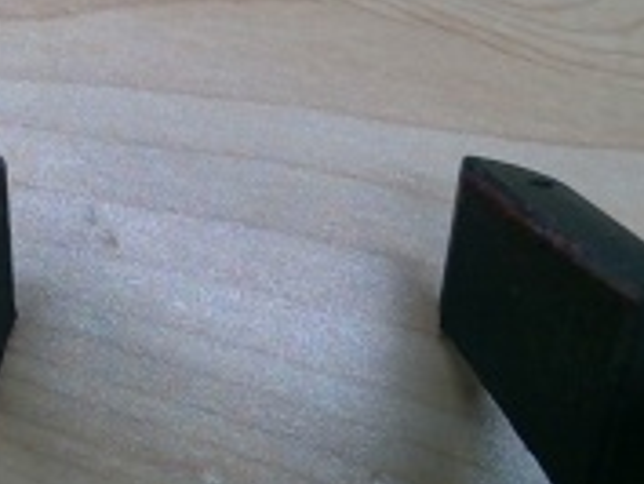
(1) For the log: distance between the surface at x=631, y=362 and the surface at x=631, y=81? Round it.
Solution: 8 cm.
(2) Given 30 cm, is the surface at x=631, y=81 nearer the camera than that? Reply YES or NO.
Solution: YES.
(3) Verify: the surface at x=260, y=474 has smaller depth from the camera than the surface at x=380, y=1. Reply YES or NO.
Solution: YES.
(4) What is the depth value of the surface at x=631, y=362? Round it.
Solution: 7 cm.
